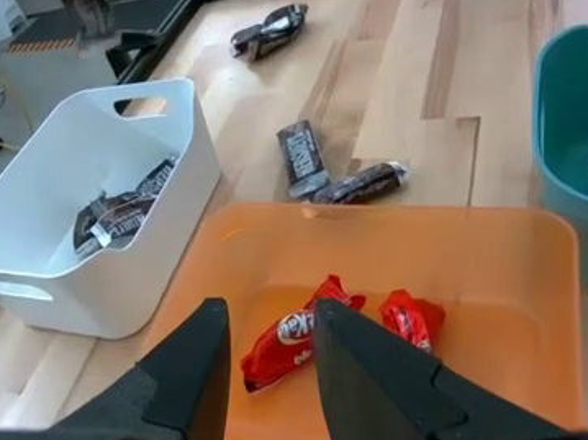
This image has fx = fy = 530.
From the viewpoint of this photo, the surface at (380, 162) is 40.2 cm away.
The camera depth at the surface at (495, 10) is 50.2 cm.
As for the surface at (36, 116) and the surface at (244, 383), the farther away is the surface at (36, 116).
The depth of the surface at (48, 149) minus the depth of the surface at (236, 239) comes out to 10.0 cm.
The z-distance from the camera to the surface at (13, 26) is 363.5 cm.
